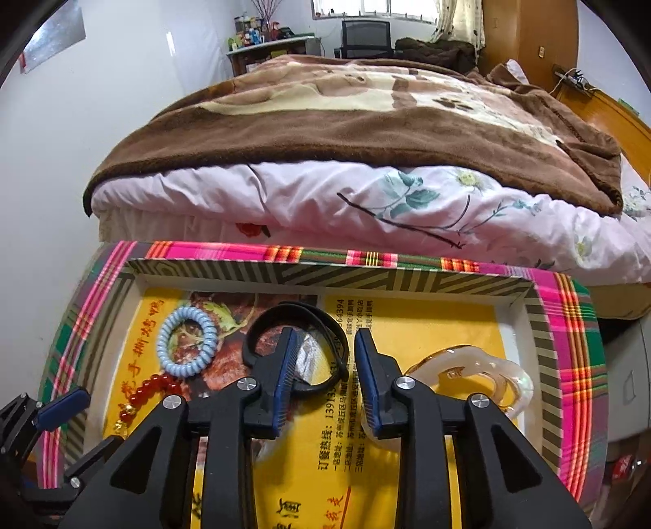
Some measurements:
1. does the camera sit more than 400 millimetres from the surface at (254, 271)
no
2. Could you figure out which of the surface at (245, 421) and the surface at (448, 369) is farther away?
the surface at (448, 369)
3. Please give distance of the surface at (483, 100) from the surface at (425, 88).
257 millimetres
